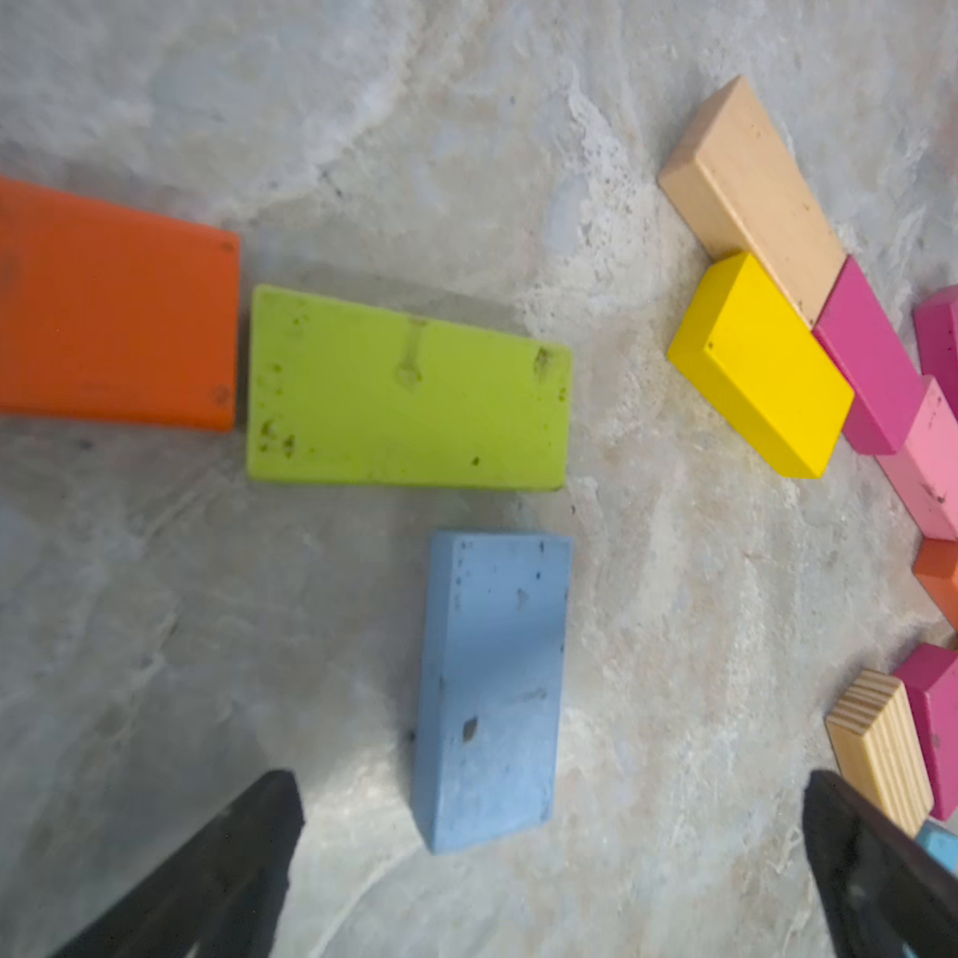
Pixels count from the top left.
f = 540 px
**Question:** Which way must you shift to be aligned with the lime-green block at pixel (408,390): left or right?
**Answer:** left

**Question:** Which way must you shift to be aligned with the pale blue block at pixel (495,689): left or right?
**Answer:** left

**Question:** Which way must you shift to be aligned with the orange block at pixel (4,283): left or right?
**Answer:** left

**Question:** What's the along-axis gap between the gripper tips and the pale blue block at pixel (495,689)?
**Answer:** about 18 millimetres

**Question:** How far is it, along the gripper's heading, from the fingertips to the lime-green block at pixel (408,390)?
**Answer:** about 30 millimetres

**Question:** Depth of the orange block at pixel (4,283) from the viewer?
**Answer:** about 69 millimetres

